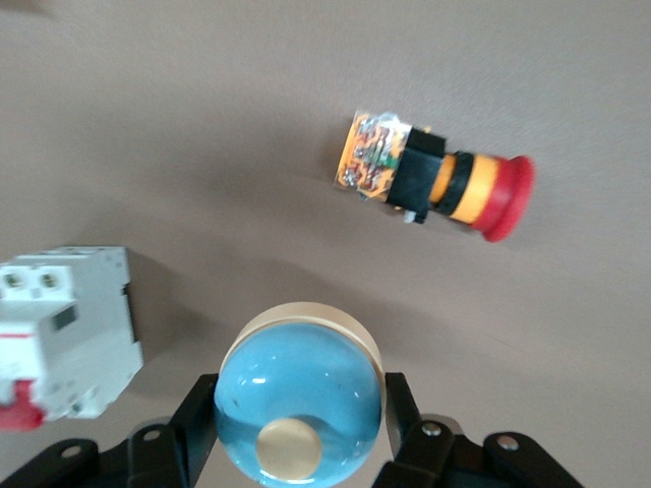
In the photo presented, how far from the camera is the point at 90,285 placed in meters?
0.182

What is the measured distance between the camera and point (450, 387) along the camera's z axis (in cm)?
21.3

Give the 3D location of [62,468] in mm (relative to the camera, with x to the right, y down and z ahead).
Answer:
(-65, 55, 96)

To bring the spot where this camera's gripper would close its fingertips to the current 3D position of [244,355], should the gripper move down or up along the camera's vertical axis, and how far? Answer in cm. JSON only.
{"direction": "up", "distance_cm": 2.4}

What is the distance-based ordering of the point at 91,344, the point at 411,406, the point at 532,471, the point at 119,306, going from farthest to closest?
the point at 119,306
the point at 91,344
the point at 411,406
the point at 532,471

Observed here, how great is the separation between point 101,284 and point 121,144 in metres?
0.070

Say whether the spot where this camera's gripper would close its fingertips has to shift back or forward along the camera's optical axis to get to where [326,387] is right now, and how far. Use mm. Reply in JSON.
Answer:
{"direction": "back", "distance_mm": 43}

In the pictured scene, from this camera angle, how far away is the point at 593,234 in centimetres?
18.7

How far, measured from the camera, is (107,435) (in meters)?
0.241

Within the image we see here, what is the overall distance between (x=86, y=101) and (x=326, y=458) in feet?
0.636

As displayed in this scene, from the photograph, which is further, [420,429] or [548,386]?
[548,386]

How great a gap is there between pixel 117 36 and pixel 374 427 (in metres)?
0.203

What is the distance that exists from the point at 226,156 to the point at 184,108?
1.17 inches

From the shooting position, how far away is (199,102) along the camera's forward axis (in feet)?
0.615

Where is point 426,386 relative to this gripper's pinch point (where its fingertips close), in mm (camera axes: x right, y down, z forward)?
(65, 18, 51)

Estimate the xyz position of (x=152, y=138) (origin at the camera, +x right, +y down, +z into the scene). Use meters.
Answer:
(-0.087, -0.053, 0.194)

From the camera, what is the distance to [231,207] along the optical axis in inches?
7.84

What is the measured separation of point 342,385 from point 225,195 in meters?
0.116

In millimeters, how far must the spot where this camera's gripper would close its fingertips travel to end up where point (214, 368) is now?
81

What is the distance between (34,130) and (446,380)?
0.251 metres

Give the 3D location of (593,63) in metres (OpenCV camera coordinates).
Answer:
(0.115, -0.079, 0.169)

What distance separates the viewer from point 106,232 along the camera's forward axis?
8.18 inches

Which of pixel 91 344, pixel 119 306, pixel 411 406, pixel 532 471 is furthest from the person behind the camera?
pixel 119 306

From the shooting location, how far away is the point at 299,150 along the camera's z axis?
0.189 meters

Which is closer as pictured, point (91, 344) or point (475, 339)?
point (91, 344)

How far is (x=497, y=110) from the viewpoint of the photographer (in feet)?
0.581
